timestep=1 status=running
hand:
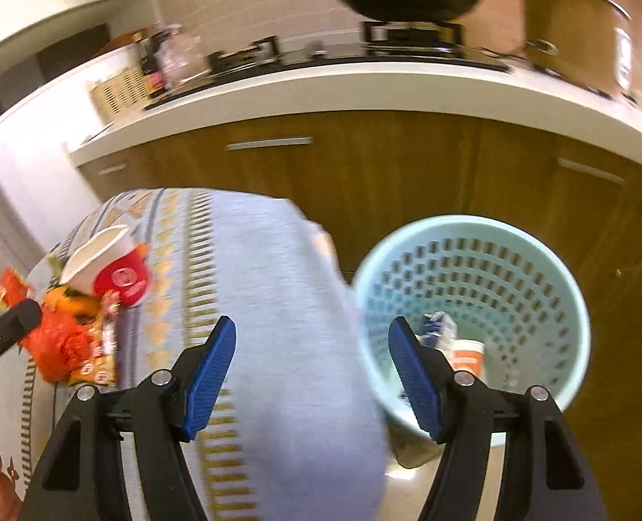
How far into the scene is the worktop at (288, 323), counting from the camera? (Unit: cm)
20.9
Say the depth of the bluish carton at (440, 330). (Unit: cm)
39.7
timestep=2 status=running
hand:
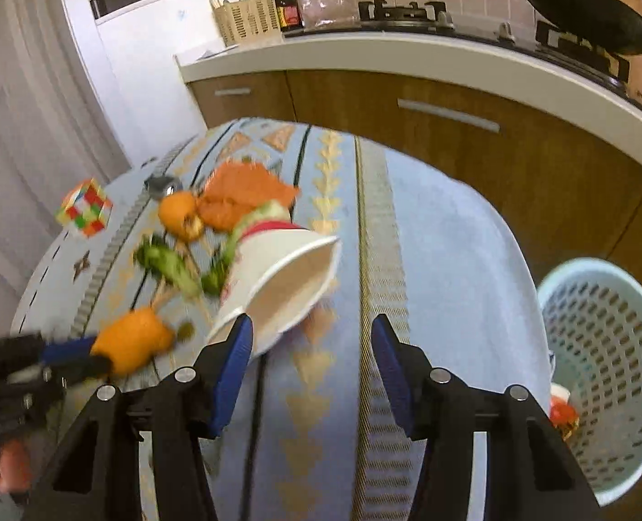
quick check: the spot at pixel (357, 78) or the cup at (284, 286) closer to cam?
cup at (284, 286)
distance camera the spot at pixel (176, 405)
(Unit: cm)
6.1
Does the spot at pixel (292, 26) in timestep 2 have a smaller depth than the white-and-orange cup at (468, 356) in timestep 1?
no
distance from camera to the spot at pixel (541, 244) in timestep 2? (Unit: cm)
33.0
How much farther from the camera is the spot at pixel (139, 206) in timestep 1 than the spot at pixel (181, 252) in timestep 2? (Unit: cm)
12.7
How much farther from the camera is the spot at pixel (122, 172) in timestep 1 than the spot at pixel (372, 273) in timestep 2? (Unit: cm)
36.3
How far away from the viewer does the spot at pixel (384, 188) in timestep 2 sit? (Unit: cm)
24.1
